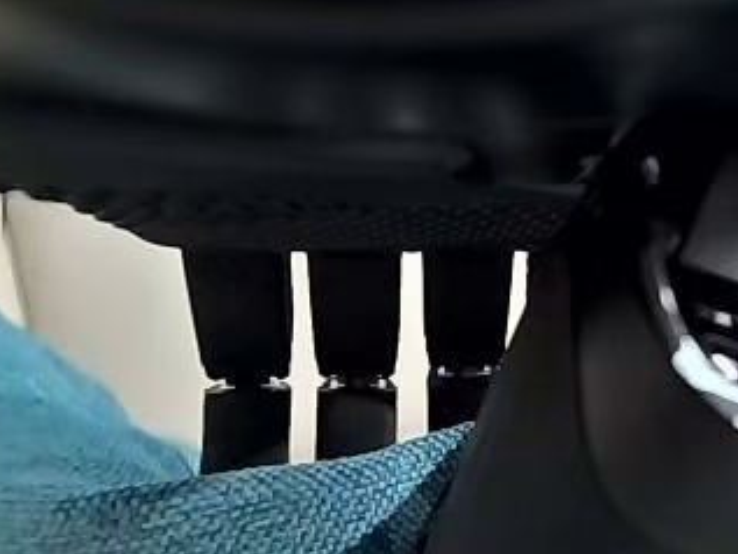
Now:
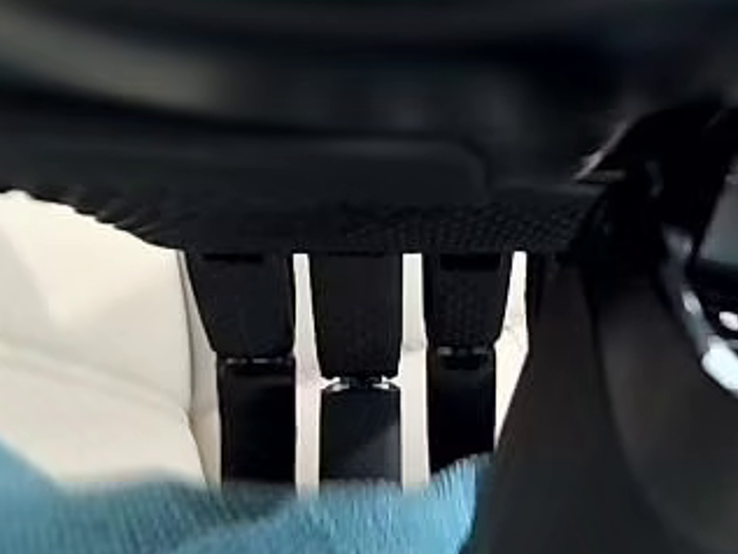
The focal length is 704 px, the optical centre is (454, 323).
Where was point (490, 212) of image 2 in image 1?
on the gripper
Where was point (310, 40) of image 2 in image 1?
on the gripper
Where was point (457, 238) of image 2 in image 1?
on the gripper
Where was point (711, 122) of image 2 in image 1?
on the gripper
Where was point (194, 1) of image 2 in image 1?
on the gripper
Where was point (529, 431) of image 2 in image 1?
on the gripper
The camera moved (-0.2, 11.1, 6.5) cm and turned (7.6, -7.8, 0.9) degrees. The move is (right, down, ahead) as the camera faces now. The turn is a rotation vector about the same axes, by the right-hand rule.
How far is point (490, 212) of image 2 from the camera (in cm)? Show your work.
Same point in image 1: it moves with the camera, so can't triangulate
Depth by eye ≈ 8.3 cm
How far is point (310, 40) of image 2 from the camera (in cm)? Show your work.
Same point in image 1: it moves with the camera, so can't triangulate
Depth by eye ≈ 5.5 cm
